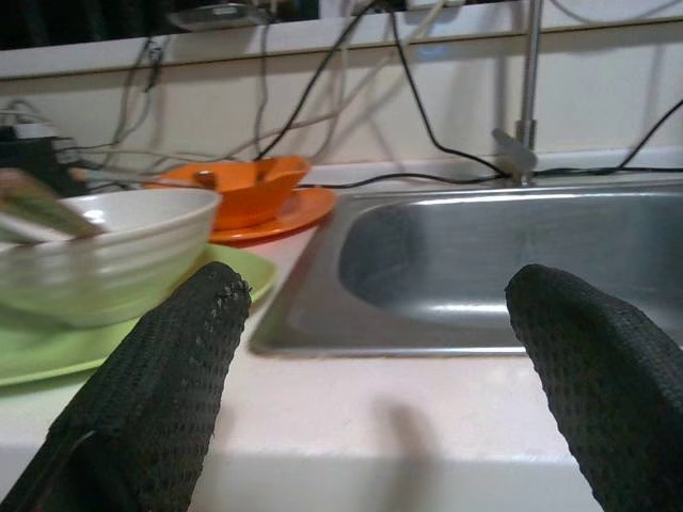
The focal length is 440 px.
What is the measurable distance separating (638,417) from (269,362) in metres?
0.185

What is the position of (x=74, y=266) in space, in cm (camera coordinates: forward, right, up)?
(22.0, -13.9, -0.5)

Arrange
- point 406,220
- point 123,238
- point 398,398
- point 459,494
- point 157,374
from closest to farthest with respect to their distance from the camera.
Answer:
point 157,374 → point 459,494 → point 398,398 → point 123,238 → point 406,220

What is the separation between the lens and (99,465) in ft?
0.180

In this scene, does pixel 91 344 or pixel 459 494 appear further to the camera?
pixel 91 344

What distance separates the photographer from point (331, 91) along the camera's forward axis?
24.62 inches

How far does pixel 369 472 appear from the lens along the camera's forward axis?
162 millimetres

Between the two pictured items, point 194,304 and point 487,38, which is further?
point 487,38

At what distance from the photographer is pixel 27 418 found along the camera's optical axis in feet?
0.642

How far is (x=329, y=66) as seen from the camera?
61.2cm

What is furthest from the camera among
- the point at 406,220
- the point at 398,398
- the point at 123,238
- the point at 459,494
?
the point at 406,220

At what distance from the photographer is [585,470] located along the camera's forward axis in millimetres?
75

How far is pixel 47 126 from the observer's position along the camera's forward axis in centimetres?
62.7

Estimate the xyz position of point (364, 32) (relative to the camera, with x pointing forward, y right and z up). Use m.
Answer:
(0.568, 0.026, 0.297)

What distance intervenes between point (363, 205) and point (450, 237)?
12.5 cm

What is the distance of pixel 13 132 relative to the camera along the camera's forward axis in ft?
2.014

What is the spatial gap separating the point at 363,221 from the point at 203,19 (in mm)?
340

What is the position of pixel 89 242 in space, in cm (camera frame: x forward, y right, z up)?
(21.5, -12.9, 0.7)

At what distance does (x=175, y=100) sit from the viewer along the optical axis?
659mm

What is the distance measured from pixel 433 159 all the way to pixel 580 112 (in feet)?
0.684

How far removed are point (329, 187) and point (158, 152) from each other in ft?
0.943

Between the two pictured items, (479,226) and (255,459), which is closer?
(255,459)

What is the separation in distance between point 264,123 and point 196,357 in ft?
2.047
